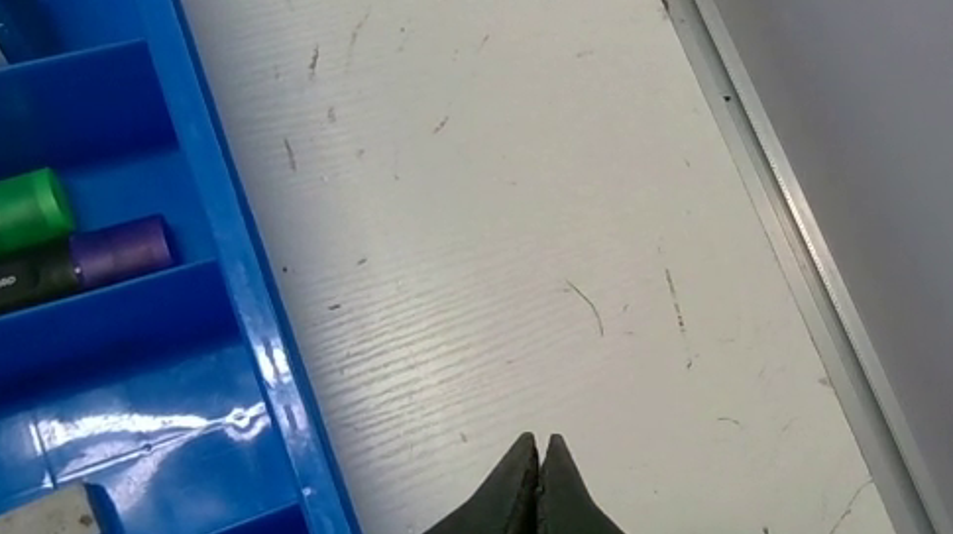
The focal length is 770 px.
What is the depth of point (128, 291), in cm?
24.0
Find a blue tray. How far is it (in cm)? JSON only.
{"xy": [154, 387], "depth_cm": 28.4}
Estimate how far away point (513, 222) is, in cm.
32.9
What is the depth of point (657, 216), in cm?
34.1
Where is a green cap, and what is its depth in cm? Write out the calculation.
Position in the image: (24, 211)
Endpoints: (2, 181), (25, 248)
Size in pixels = √((25 - 2)² + (248 - 181)²) = 71 px
Physical size ≈ 2.5 cm
Distance from the camera = focal length · physical size / size in pixels = 770 · 2.5 / 71 = 27.1 cm
